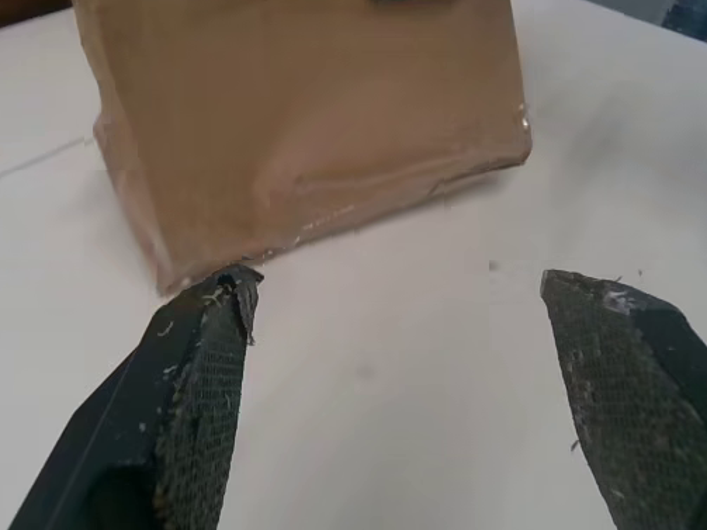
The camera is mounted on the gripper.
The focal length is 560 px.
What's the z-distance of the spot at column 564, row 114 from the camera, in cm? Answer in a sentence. The camera is separated from the spot at column 564, row 114 by 39 centimeters.
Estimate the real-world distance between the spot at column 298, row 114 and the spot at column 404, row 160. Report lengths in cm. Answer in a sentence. The direct distance between the spot at column 298, row 114 and the spot at column 404, row 160 works out to 6 centimeters.
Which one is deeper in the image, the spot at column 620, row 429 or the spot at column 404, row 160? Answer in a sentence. For the spot at column 404, row 160 versus the spot at column 620, row 429, the deeper object is the spot at column 404, row 160.
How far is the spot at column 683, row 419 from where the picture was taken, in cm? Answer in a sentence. Judging by eye, the spot at column 683, row 419 is 6 centimeters from the camera.
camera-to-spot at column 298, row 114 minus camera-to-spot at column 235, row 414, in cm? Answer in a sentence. The additional distance from the camera to the spot at column 298, row 114, beyond the spot at column 235, row 414, is 16 centimeters.
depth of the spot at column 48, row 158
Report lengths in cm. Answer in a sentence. The spot at column 48, row 158 has a depth from the camera of 30 centimeters.
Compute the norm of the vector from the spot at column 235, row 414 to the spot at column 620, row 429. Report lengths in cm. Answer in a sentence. The segment joining the spot at column 235, row 414 and the spot at column 620, row 429 has a length of 6 centimeters.
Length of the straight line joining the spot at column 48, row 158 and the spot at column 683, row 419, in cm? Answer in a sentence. The 3D distance between the spot at column 48, row 158 and the spot at column 683, row 419 comes to 33 centimeters.
